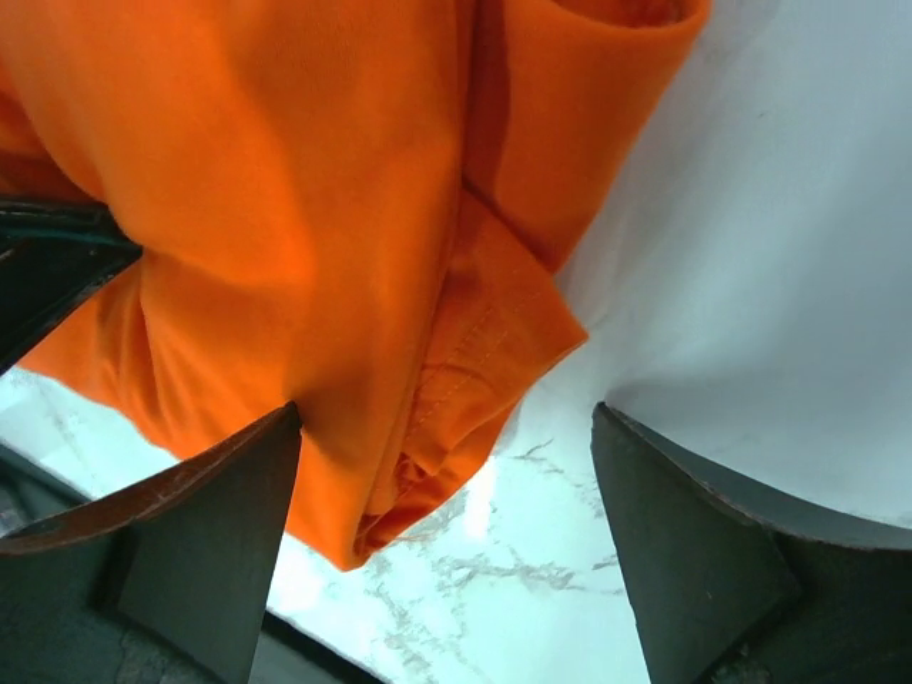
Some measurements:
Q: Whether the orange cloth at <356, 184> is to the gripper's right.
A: no
